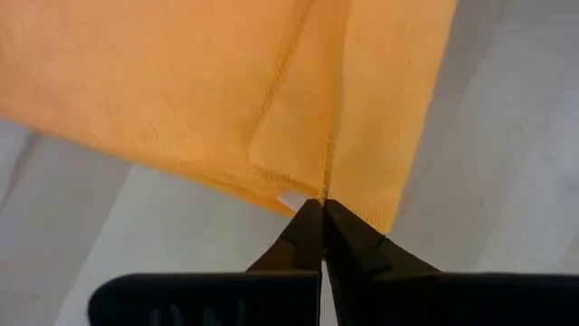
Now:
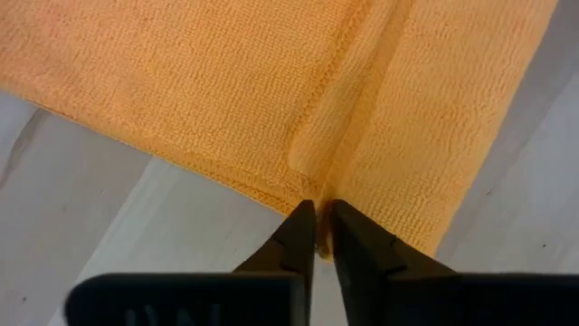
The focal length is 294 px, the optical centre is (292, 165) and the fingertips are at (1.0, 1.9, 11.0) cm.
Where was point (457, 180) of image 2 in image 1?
[400, 162]
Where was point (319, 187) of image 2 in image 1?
[282, 178]
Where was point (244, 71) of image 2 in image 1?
[204, 85]
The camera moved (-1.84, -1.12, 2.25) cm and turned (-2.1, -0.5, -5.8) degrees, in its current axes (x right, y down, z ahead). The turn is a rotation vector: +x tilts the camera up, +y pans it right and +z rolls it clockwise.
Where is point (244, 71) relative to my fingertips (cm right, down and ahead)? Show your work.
Match in image 1: (204, 85)
Lens distortion: small
Without the rotation = (204, 85) rotated by (2.1, 0.5, 5.8) degrees = (215, 65)
Shift in x = 215 − 244 = -29 px
Pixels from centre = 215 − 292 = -77 px
Depth = (focal length × move right − pixels from centre × move ahead) ÷ shift = (294 × (-1.84) − (-77) × 2.25) ÷ (-29) = (-540.96 − (-173.25)) ÷ (-29) = -367.71 ÷ (-29) = 12.7 cm
Right of the camera = (x − centre x) × depth ÷ focal length = (244 − 292) × 12.7 ÷ 294 = -2.1 cm
Down from the camera = (y − centre y) × depth ÷ focal length = (71 − 165) × 12.7 ÷ 294 = -4.1 cm
Offset = (right, down, depth) − fingertips = (-2.1, -4.1, 12.7) − (1.0, 1.9, 11.0) = (-3.1, -6.0, 1.7) cm
Between the fingers? no
